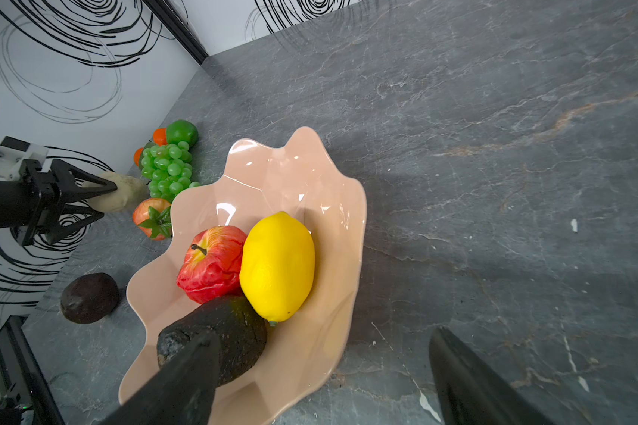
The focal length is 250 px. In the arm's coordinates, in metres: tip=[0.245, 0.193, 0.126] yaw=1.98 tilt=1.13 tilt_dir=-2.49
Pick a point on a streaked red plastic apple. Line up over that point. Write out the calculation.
Streaked red plastic apple: pixel (208, 278)
Where the gripper would land: (394, 362)
Error right in the picture ≈ -0.126 m
Error up in the picture ≈ 0.057 m
Picture right, in the arm's axes = (cos(yaw), sin(yaw)) = (cos(1.98), sin(1.98)) = (-0.398, 0.917)
Picture up, in the arm's axes = (-sin(yaw), cos(yaw)) = (-0.917, -0.398)
Move = error right × picture right + error up × picture up = -0.126 × (-0.398, 0.917) + 0.057 × (-0.917, -0.398) = (-0.002, -0.138) m
Target = tip + move = (0.245, 0.193) + (-0.002, -0.138) = (0.243, 0.055) m
Length of the move = √((-0.002)² + (-0.138)²) = 0.138 m
Lined up already (within 0.02 m)? 0.138 ≥ 0.02, so no
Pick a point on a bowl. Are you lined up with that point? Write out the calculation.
Bowl: pixel (290, 178)
Where the gripper would land: (394, 362)
Error right in the picture ≈ -0.075 m
Error up in the picture ≈ 0.160 m
Picture right, in the arm's axes = (cos(yaw), sin(yaw)) = (cos(1.98), sin(1.98)) = (-0.398, 0.917)
Picture up, in the arm's axes = (-sin(yaw), cos(yaw)) = (-0.917, -0.398)
Move = error right × picture right + error up × picture up = -0.075 × (-0.398, 0.917) + 0.160 × (-0.917, -0.398) = (-0.117, -0.132) m
Target = tip + move = (0.245, 0.193) + (-0.117, -0.132) = (0.128, 0.061) m
Length of the move = √((-0.117)² + (-0.132)²) = 0.176 m
Lined up (within 0.02 m)? 0.176 ≥ 0.02, so no
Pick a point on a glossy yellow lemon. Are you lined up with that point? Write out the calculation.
Glossy yellow lemon: pixel (277, 254)
Where the gripper would land: (394, 362)
Error right in the picture ≈ -0.063 m
Error up in the picture ≈ 0.066 m
Picture right, in the arm's axes = (cos(yaw), sin(yaw)) = (cos(1.98), sin(1.98)) = (-0.398, 0.917)
Picture up, in the arm's axes = (-sin(yaw), cos(yaw)) = (-0.917, -0.398)
Move = error right × picture right + error up × picture up = -0.063 × (-0.398, 0.917) + 0.066 × (-0.917, -0.398) = (-0.035, -0.084) m
Target = tip + move = (0.245, 0.193) + (-0.035, -0.084) = (0.210, 0.109) m
Length of the move = √((-0.035)² + (-0.084)²) = 0.091 m
Lined up (within 0.02 m)? 0.091 ≥ 0.02, so no
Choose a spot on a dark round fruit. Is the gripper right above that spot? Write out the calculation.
Dark round fruit: pixel (91, 295)
Where the gripper would land: (394, 362)
Error right in the picture ≈ -0.383 m
Error up in the picture ≈ 0.084 m
Picture right, in the arm's axes = (cos(yaw), sin(yaw)) = (cos(1.98), sin(1.98)) = (-0.398, 0.917)
Picture up, in the arm's axes = (-sin(yaw), cos(yaw)) = (-0.917, -0.398)
Move = error right × picture right + error up × picture up = -0.383 × (-0.398, 0.917) + 0.084 × (-0.917, -0.398) = (0.075, -0.385) m
Target = tip + move = (0.245, 0.193) + (0.075, -0.385) = (0.320, -0.192) m
Length of the move = √(0.075² + (-0.385)²) = 0.392 m
Lined up (within 0.02 m)? 0.392 ≥ 0.02, so no
